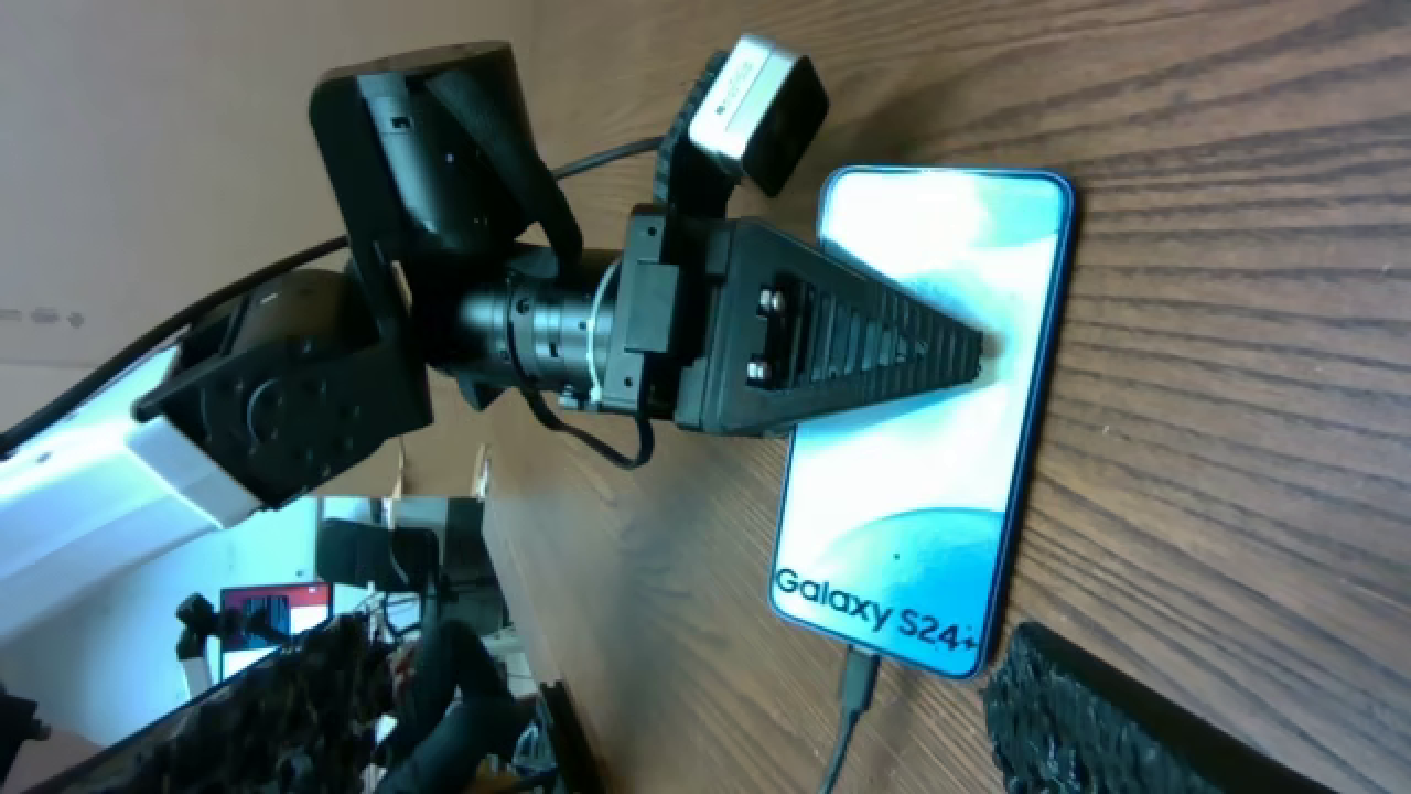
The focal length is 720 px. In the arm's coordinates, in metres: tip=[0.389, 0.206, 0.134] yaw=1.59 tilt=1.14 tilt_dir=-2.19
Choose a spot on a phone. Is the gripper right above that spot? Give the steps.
Phone: at (909, 466)
Spot straight below the gripper: (1245, 590)
Error right in the image ≈ -0.088 m
Error up in the image ≈ 0.032 m
Image right, in the arm's axes = (cos(yaw), sin(yaw)) = (cos(1.59), sin(1.59)) = (-0.019, 1.000)
Image up, in the arm's axes = (-sin(yaw), cos(yaw)) = (-1.000, -0.019)
Move = error right * image right + error up * image up = -0.088 * (-0.019, 1.000) + 0.032 * (-1.000, -0.019) = (-0.030, -0.089) m
Goal = tip + move = (0.389, 0.206) + (-0.030, -0.089) = (0.359, 0.117) m
Length of the move = sqrt((-0.030)^2 + (-0.089)^2) = 0.094 m
Lined up (within 0.02 m)? 0.094 >= 0.02, so no
